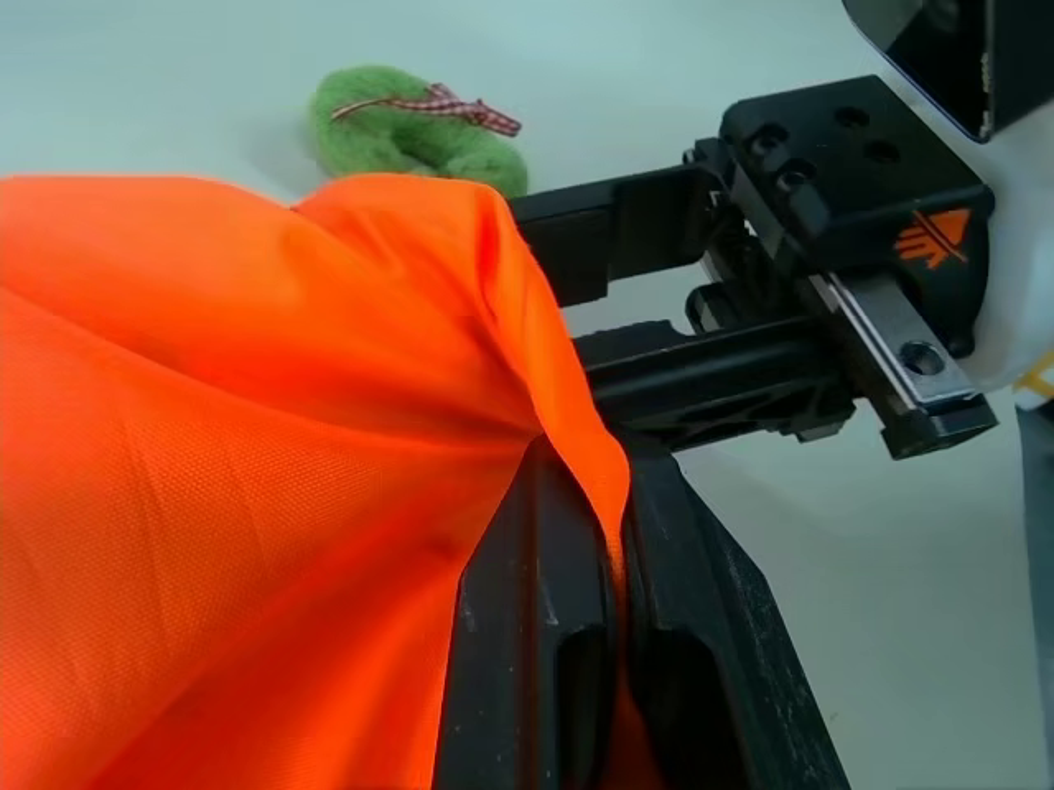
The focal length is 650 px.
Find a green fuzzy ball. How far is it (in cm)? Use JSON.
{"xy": [382, 139], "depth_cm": 22.4}
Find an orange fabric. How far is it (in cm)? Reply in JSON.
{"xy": [272, 410], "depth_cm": 9.5}
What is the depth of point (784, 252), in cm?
10.8
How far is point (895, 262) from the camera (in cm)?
10.4
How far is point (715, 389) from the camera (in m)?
0.109
